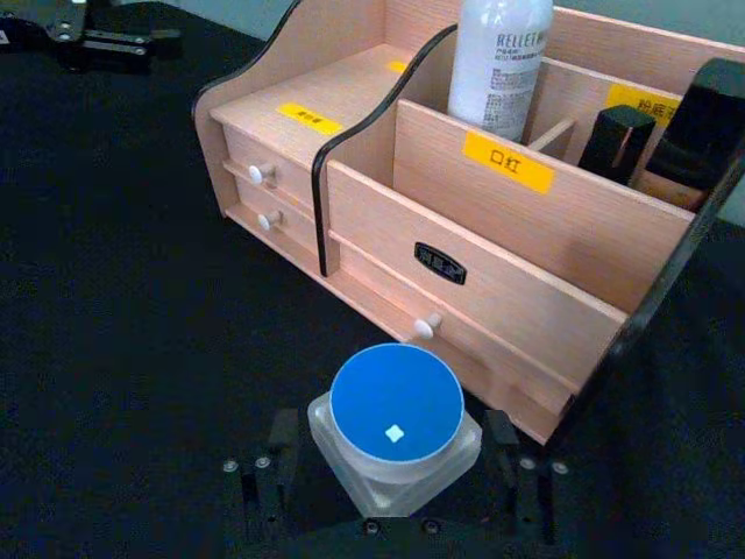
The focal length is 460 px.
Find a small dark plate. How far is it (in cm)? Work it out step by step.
Pixel: (441, 263)
Endpoints: (414, 246), (465, 279)
Apparent span = √((465 − 414)² + (279 − 246)²) = 61 px
Physical span ≈ 3.0 cm
Depth = focal length × physical span / apparent span = 460 × 3.0 / 61 = 22.6 cm
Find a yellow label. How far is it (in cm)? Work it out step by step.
Pixel: (509, 161)
Endpoints: (465, 141), (550, 183)
Apparent span = √((550 − 465)² + (183 − 141)²) = 95 px
Physical span ≈ 4.9 cm
Depth = focal length × physical span / apparent span = 460 × 4.9 / 95 = 23.7 cm
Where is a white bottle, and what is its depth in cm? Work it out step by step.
Pixel: (501, 52)
Endpoints: (454, 60), (538, 71)
Apparent span = √((538 − 454)² + (71 − 60)²) = 85 px
Physical span ≈ 4.3 cm
Depth = focal length × physical span / apparent span = 460 × 4.3 / 85 = 23.3 cm
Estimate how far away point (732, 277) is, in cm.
30.4
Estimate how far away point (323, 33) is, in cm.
33.2
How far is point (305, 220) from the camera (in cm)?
29.7
